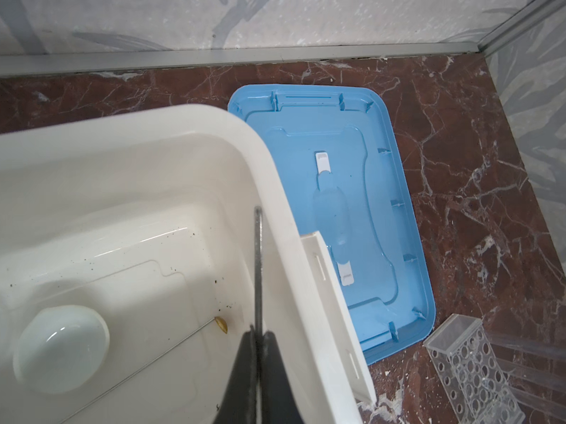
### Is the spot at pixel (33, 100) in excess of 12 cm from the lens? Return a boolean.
true

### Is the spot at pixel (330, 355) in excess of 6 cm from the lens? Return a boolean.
true

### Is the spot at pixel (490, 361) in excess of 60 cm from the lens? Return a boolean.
false

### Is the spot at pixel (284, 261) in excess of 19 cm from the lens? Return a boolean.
false

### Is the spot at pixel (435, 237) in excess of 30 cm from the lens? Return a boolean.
true

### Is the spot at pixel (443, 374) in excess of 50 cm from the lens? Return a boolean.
false

